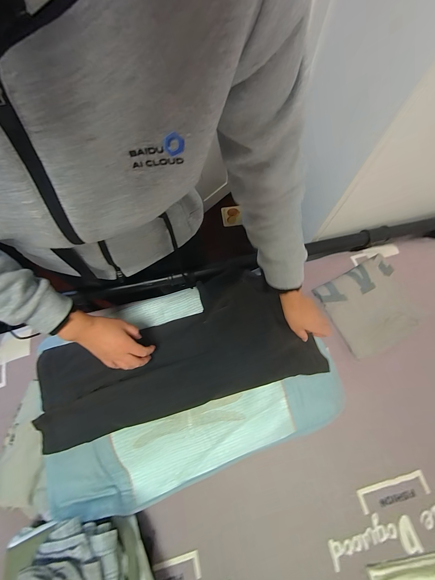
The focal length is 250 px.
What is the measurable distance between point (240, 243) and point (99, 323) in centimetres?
120.2

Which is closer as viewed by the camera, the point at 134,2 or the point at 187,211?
the point at 134,2

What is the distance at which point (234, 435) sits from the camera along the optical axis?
23.96 inches

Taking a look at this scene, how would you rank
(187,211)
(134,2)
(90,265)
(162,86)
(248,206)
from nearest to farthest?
(134,2) → (162,86) → (248,206) → (90,265) → (187,211)

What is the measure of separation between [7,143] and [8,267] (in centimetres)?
28.0

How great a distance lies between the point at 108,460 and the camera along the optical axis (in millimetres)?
564

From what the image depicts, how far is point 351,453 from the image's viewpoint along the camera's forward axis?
600 millimetres

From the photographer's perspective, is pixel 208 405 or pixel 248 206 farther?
pixel 208 405

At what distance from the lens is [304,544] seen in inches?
22.14

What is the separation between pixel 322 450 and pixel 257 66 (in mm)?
738

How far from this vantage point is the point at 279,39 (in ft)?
0.568

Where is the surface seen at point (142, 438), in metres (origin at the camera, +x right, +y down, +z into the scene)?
(-0.172, 0.341, 0.574)

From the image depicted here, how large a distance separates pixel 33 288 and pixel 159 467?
0.488 metres

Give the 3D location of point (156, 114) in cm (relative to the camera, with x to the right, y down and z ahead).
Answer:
(-4.7, -13.4, 19.1)

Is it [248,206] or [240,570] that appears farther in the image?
[240,570]

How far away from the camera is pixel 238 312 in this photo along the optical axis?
59.7cm

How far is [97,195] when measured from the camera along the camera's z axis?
0.215m

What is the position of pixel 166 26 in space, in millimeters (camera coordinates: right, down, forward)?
(-32, -163, 155)

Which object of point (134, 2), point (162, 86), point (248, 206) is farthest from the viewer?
point (248, 206)

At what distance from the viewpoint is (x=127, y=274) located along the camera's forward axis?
528 mm

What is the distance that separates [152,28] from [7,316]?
40.1 centimetres

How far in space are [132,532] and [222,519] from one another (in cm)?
21.1

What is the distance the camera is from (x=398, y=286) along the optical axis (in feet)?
2.347
